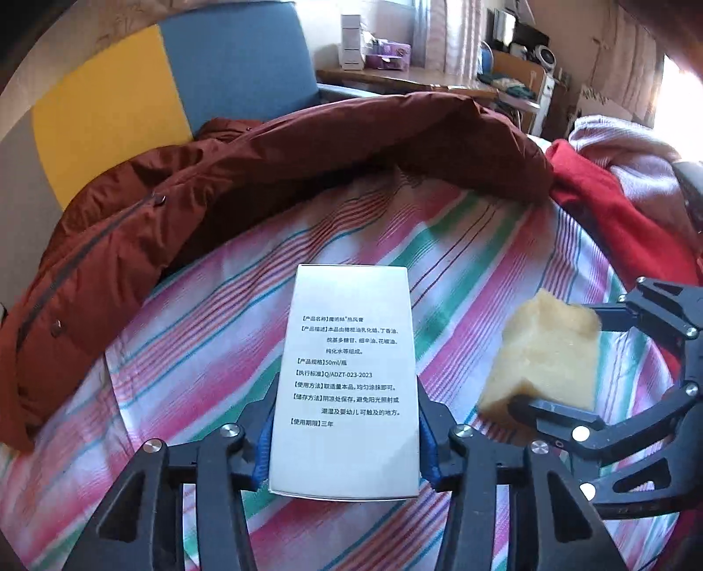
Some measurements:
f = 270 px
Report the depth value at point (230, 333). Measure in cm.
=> About 16 centimetres
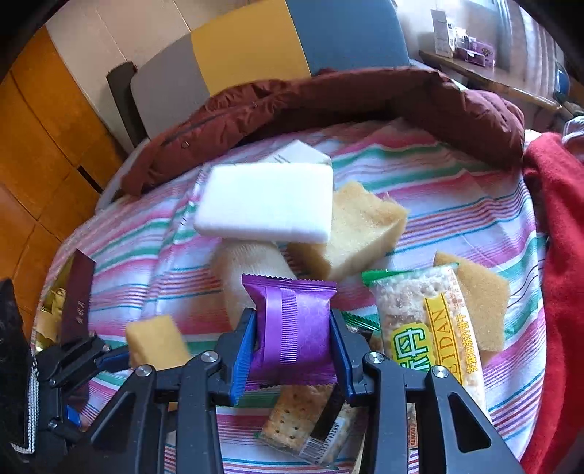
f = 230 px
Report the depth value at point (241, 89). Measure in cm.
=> About 36 centimetres
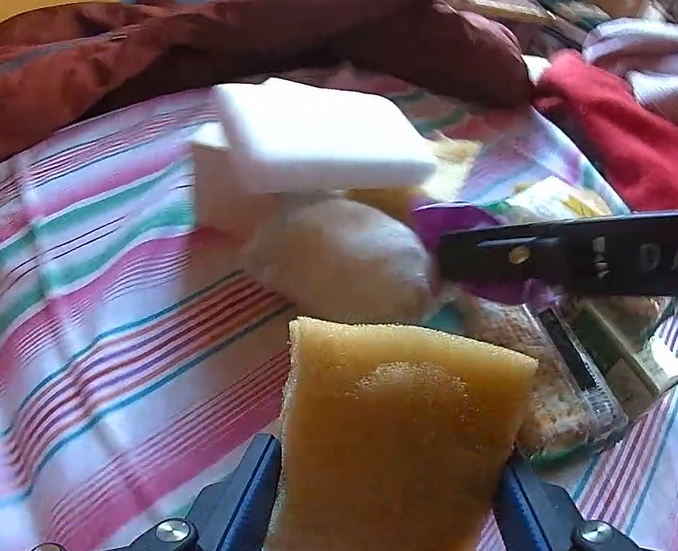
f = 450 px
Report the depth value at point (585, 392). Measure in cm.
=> About 17 centimetres
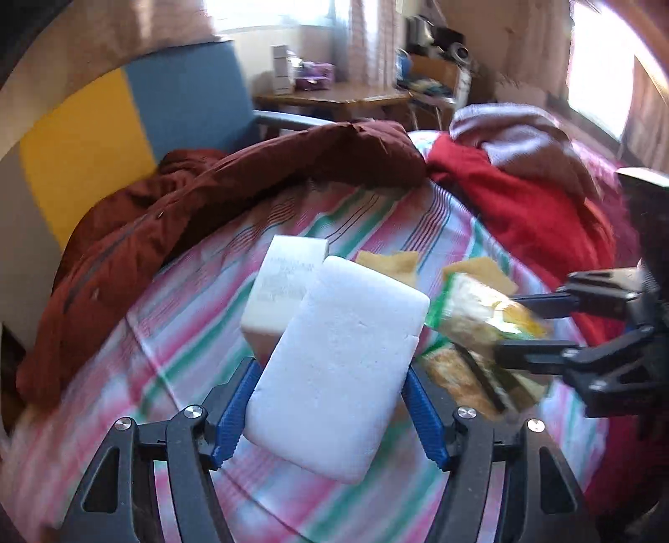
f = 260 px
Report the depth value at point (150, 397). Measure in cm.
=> About 18 centimetres
